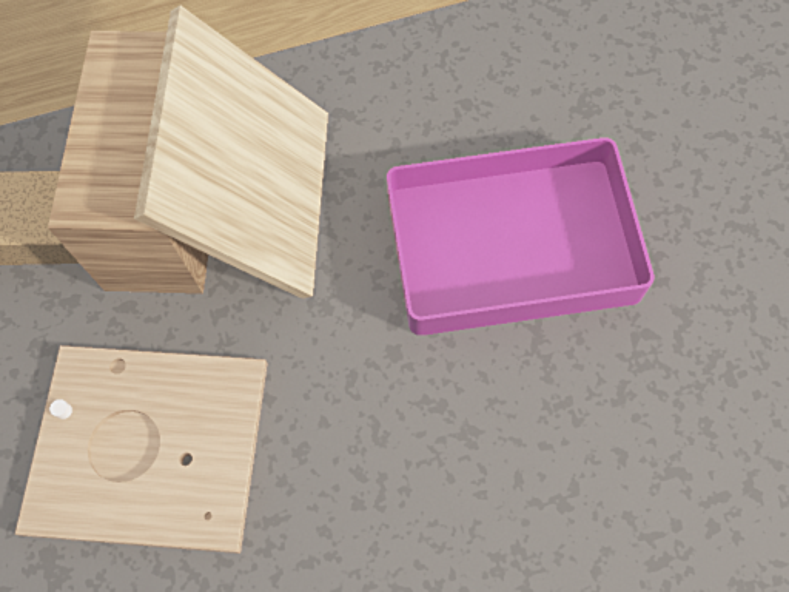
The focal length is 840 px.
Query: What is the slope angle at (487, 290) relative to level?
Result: about 0 degrees
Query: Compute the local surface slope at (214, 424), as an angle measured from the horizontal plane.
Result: about 0 degrees
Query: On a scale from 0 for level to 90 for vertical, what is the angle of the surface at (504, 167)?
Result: about 88 degrees
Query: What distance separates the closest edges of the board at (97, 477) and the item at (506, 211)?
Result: about 9cm
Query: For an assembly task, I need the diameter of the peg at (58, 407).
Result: about 1cm
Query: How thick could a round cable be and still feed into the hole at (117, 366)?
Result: about 1cm
